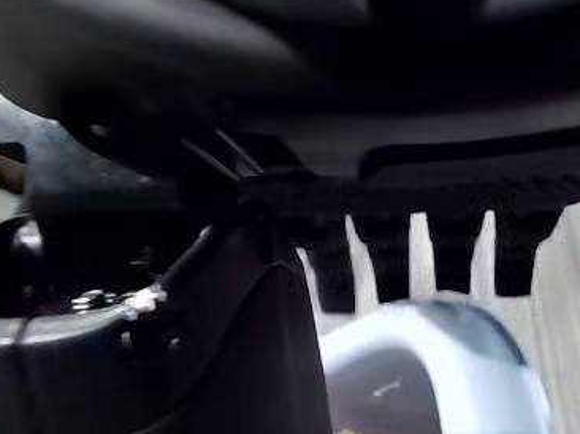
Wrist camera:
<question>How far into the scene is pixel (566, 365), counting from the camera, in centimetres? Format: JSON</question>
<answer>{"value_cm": 58.2}</answer>
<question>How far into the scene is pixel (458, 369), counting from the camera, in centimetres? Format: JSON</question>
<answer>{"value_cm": 11.2}</answer>
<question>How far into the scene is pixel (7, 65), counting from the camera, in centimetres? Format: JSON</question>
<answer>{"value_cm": 6.3}</answer>
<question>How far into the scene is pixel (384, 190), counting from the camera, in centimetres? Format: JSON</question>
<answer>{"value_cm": 6.9}</answer>
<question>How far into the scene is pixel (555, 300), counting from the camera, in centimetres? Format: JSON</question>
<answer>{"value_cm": 64.0}</answer>
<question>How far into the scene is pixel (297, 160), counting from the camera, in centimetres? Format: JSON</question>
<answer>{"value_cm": 6.4}</answer>
